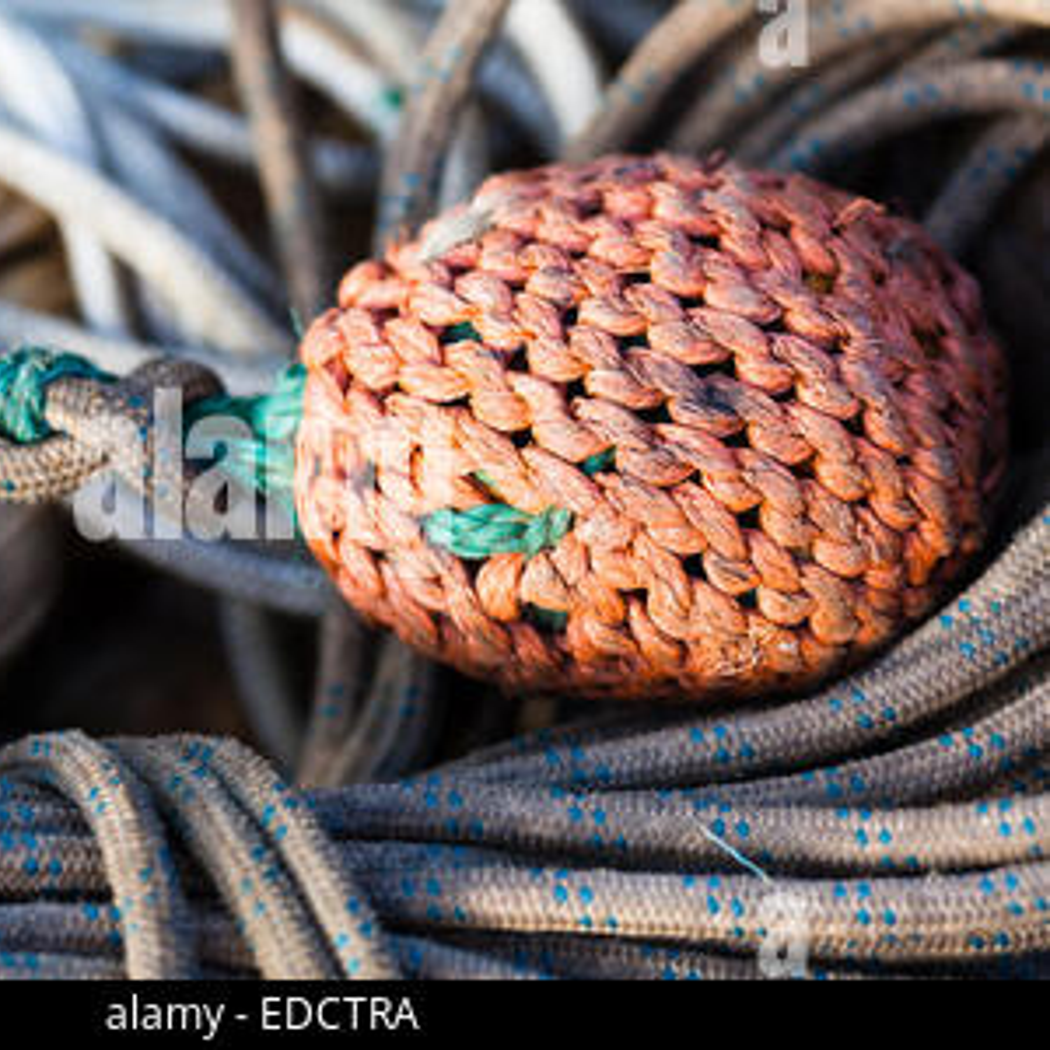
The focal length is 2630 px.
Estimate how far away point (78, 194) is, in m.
0.577
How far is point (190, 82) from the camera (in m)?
0.637
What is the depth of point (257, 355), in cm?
56.1
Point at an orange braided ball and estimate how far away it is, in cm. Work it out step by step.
Pixel: (652, 432)
Edges: (302, 453), (1002, 411)
Size in pixels = sqrt((1002 - 302)^2 + (453 - 411)^2) = 701 px
Real size ≈ 12.5 cm
Depth = focal length * real size / size in pixels = 2630 * 12.5 / 701 = 46.9 cm
